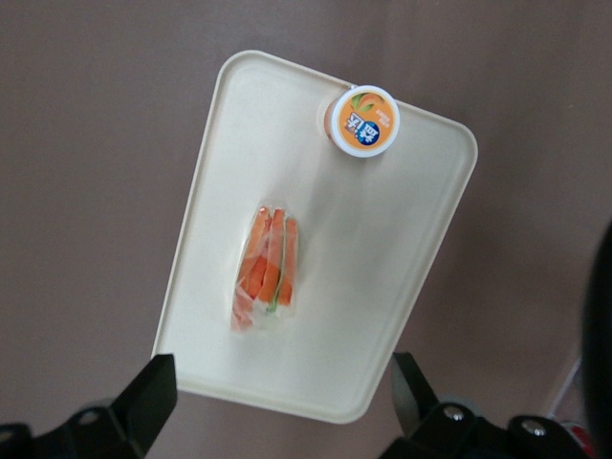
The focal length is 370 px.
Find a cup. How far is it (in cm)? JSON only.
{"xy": [361, 120], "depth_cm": 28.1}
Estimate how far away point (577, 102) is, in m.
0.371
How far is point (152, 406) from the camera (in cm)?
11.8
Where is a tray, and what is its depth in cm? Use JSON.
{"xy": [402, 287], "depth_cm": 41.8}
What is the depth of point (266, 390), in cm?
44.7
